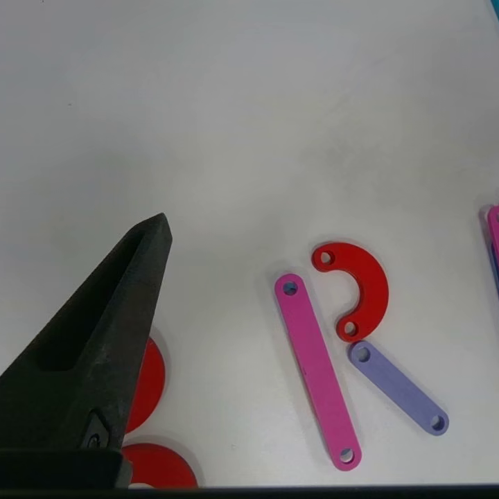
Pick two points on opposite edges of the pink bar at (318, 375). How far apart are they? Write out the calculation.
Physical span ~ 13.2 cm
Opposite edges: (285, 275), (350, 469)
Span in the image = sqrt((350 - 285)**2 + (469 - 275)**2) = 205 px
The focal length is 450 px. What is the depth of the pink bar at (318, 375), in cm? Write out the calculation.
Depth = focal length * physical span / span in the image = 450 * 13.2 / 205 = 29.0 cm
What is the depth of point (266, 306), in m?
0.297
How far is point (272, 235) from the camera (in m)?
0.306
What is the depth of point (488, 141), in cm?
35.4
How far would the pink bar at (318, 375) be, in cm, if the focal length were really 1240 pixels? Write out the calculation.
Depth = focal length * physical span / span in the image = 1240 * 13.2 / 205 = 79.8 cm
